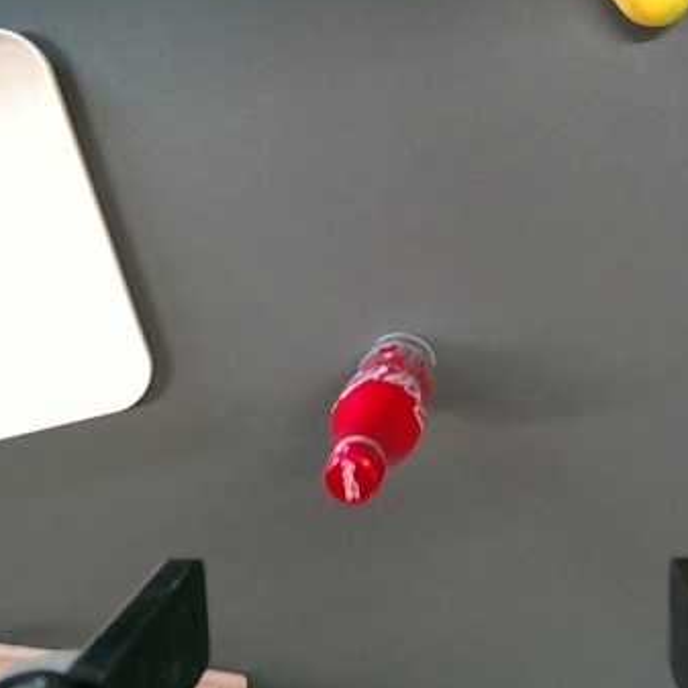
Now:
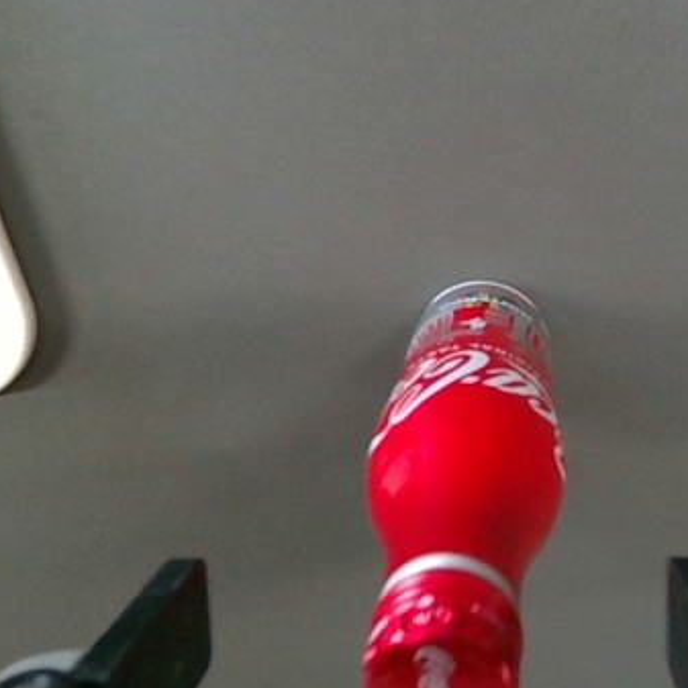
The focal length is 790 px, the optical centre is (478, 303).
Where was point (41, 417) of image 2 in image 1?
[156, 417]
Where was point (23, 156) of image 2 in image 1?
[150, 275]
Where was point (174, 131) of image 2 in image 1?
[230, 259]
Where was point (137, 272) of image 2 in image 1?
[210, 335]
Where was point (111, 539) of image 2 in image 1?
[194, 488]
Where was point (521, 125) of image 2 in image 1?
[413, 250]
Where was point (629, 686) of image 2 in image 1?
[498, 569]
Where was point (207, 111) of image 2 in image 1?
[248, 248]
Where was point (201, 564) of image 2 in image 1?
on the gripper
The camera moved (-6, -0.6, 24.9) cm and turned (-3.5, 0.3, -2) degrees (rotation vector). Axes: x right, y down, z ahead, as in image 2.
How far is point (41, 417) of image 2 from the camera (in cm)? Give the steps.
Same point in image 1: (156, 417)
Lens distortion: small
Without the rotation = (156, 417) rotated by (3.5, -0.3, 2) degrees = (150, 357)
Parallax in x = 150 - 41 = 109 px
Pixels from centre = 150 - 478 = -328 px
Depth = (focal length * move right - pixels from centre * move ahead) / parallax = (790 * (-6) - (-328) * 24.9) / 109 = (-4740 - (-8167.2)) / 109 = 3427.2 / 109 = 31.4 cm
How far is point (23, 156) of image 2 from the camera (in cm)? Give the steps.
Same point in image 1: (150, 275)
Lens distortion: small
Without the rotation = (150, 275) rotated by (3.5, -0.3, 2) degrees = (146, 215)
Parallax in x = 146 - 23 = 123 px
Pixels from centre = 146 - 478 = -332 px
Depth = (focal length * move right - pixels from centre * move ahead) / parallax = (790 * (-6) - (-332) * 24.9) / 123 = (-4740 - (-8266.8)) / 123 = 3526.8 / 123 = 28.7 cm
